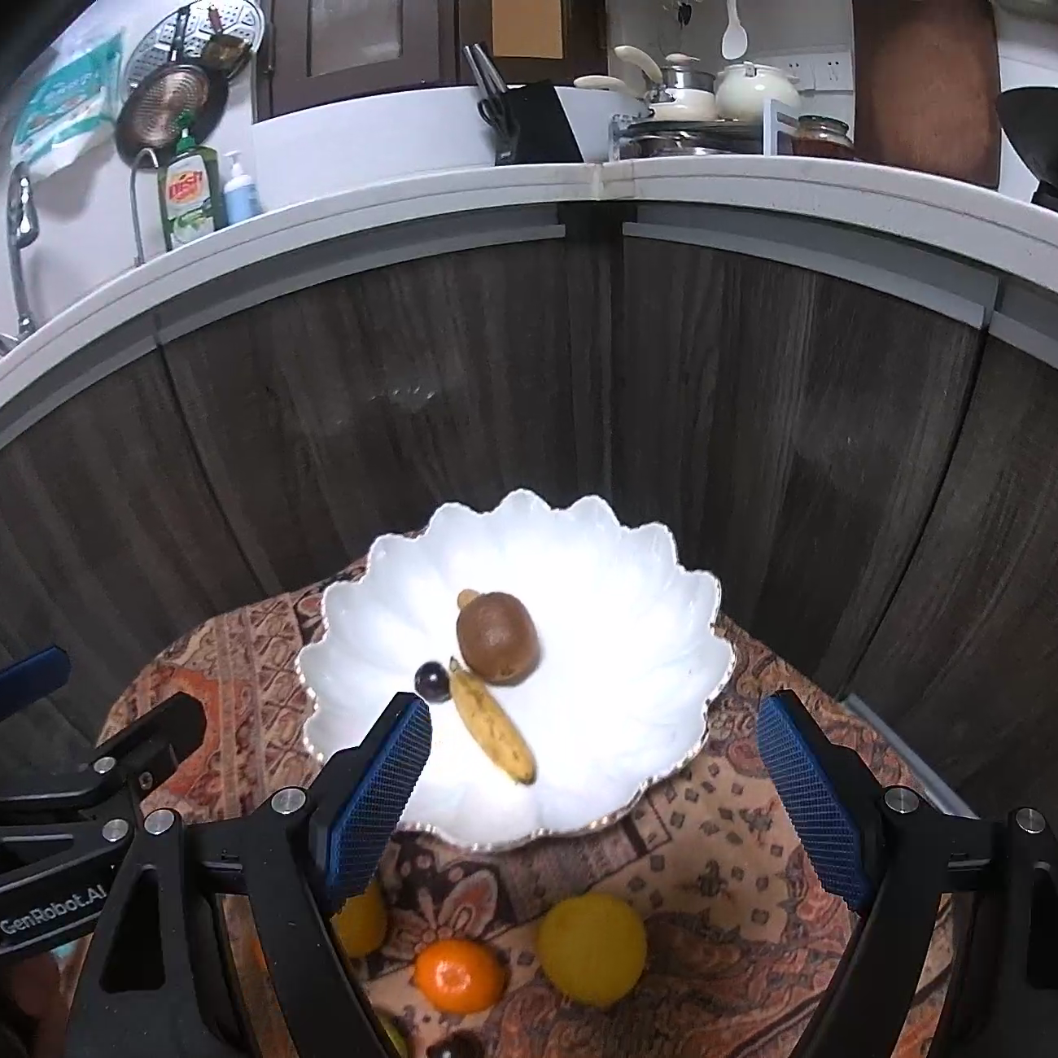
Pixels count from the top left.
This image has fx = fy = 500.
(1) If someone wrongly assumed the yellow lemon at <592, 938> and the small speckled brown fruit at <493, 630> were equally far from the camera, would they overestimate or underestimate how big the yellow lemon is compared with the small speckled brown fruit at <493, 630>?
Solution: overestimate
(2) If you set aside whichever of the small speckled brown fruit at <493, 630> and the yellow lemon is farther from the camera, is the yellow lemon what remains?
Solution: yes
